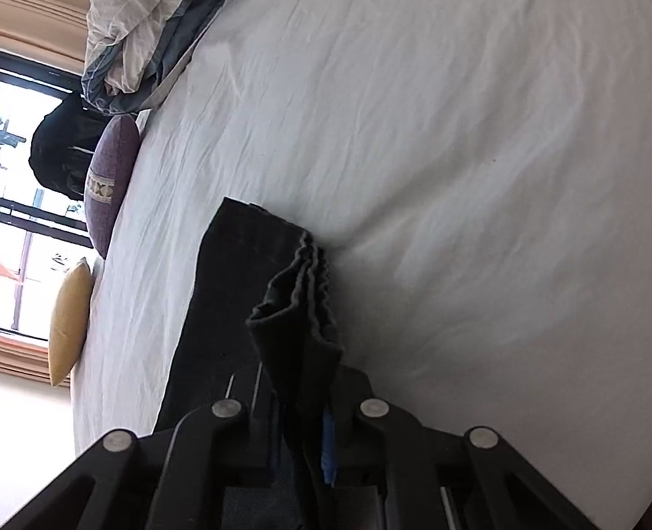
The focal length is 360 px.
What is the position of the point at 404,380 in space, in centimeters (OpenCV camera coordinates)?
(2.8, 4.0, 11.9)

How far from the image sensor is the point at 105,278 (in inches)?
27.24

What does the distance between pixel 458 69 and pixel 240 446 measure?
15.2cm

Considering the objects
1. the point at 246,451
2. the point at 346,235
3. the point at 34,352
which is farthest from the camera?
the point at 34,352

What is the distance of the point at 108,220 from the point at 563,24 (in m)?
0.952

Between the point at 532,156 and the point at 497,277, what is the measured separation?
0.135 ft

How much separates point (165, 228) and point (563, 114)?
387 mm

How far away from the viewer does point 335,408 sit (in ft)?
0.271

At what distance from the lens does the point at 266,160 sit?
228 mm

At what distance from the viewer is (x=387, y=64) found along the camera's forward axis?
16.1 cm

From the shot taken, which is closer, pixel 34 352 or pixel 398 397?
pixel 398 397

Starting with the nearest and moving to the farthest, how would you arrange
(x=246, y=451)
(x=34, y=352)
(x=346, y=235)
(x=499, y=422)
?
(x=246, y=451)
(x=499, y=422)
(x=346, y=235)
(x=34, y=352)

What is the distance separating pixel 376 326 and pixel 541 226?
0.228 feet

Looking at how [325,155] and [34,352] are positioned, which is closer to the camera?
[325,155]

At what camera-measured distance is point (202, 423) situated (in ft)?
0.240

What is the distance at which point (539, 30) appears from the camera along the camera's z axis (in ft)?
0.325

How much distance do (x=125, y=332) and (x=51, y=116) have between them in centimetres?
181.4

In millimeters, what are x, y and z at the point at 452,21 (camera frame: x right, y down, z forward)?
(62, -111, 132)

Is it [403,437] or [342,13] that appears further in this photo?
[342,13]

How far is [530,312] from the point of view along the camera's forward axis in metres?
0.093

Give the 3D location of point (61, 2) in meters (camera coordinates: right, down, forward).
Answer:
(-1.416, -1.421, 1.158)

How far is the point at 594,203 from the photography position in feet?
0.271

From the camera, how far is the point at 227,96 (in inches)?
13.33
